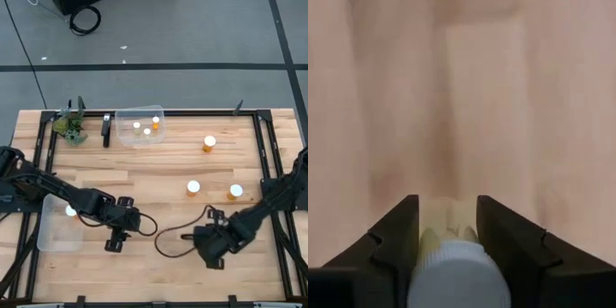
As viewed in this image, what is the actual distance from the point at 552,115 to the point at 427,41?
0.263ft

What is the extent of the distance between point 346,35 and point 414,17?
0.127 ft

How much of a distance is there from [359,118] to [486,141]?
0.07 meters

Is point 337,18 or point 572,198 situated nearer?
point 337,18

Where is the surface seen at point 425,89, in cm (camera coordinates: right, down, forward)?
(-2.0, -3.6, 16.1)

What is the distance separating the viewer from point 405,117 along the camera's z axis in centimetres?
16.1

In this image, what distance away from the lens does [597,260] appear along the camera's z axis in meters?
0.07

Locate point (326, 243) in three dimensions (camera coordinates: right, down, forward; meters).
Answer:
(-0.079, 0.052, 0.162)

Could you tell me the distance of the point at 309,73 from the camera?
0.15 meters

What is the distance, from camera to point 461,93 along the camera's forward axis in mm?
164

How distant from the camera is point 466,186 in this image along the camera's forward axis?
6.66 inches

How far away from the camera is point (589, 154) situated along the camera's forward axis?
0.18 metres

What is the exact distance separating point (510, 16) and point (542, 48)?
24 millimetres

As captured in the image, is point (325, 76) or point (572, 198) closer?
point (325, 76)

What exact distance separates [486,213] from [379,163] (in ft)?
0.28

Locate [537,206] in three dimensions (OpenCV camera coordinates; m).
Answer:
(0.042, 0.030, 0.176)

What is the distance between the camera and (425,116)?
0.16 meters

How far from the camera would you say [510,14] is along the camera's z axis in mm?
164

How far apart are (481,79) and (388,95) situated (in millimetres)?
52

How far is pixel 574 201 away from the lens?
0.18 metres
